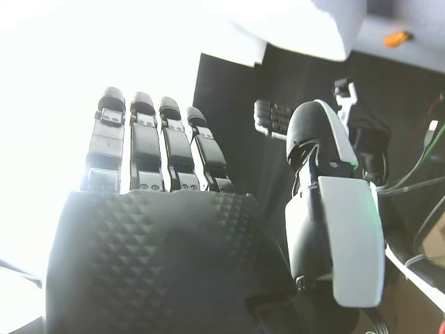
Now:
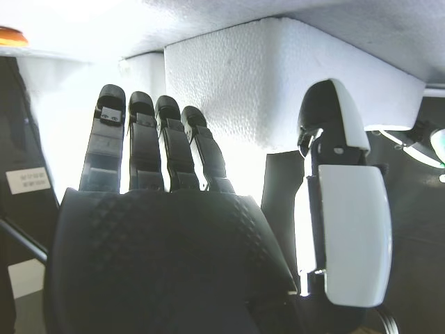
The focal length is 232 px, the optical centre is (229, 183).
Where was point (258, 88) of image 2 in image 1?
out of view
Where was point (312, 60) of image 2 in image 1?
out of view
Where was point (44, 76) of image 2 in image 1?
out of view
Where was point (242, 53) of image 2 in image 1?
out of view
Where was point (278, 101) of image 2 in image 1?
out of view
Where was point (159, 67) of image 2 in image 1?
out of view
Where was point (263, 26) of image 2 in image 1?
out of view
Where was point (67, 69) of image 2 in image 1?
out of view
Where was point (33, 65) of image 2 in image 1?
out of view
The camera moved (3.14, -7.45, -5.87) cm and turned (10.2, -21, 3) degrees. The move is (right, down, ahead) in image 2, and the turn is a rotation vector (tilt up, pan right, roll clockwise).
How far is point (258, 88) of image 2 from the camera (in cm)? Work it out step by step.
Match in image 1: out of view, so can't triangulate
Estimated depth ≈ 15.7 cm
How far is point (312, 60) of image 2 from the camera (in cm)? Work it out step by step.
Match in image 1: out of view, so can't triangulate
Estimated depth ≈ 16.4 cm
